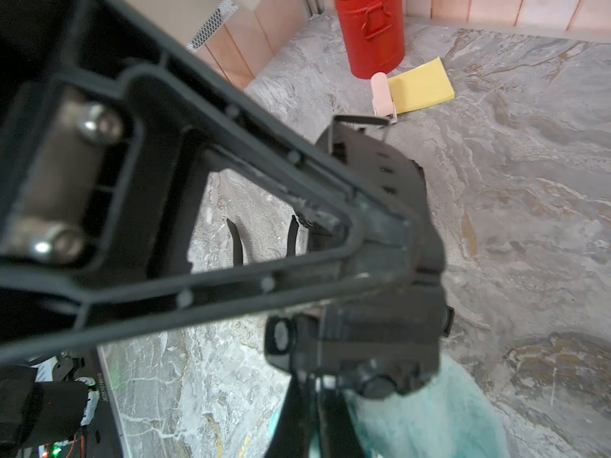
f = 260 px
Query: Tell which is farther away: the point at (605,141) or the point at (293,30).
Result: the point at (293,30)
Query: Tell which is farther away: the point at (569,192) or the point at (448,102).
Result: the point at (448,102)
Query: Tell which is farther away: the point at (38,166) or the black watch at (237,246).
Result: the black watch at (237,246)
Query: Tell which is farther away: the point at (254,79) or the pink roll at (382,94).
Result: the point at (254,79)
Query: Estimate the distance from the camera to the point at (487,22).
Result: 39.6cm
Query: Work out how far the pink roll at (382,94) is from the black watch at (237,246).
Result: 28.6cm
